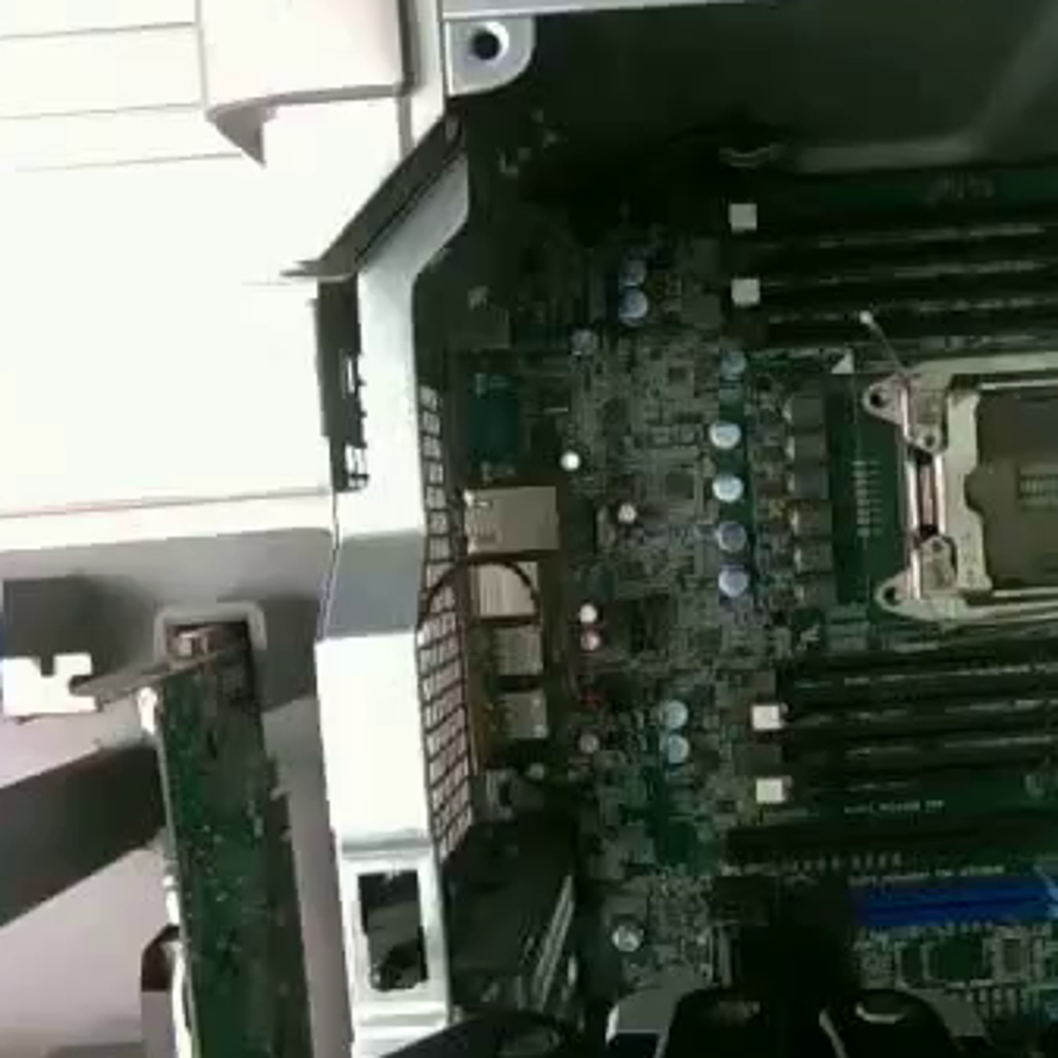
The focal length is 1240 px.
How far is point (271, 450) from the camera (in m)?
0.371
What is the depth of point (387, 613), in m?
0.207
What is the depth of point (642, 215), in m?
0.354
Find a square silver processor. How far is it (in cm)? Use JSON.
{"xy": [1050, 469], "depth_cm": 35.3}
